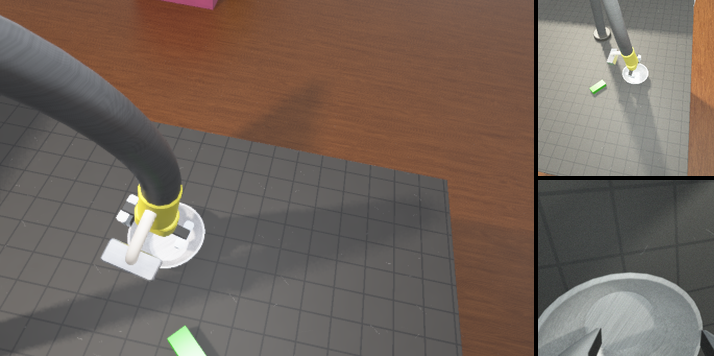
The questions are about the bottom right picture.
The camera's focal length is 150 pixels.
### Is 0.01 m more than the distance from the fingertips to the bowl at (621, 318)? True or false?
False.

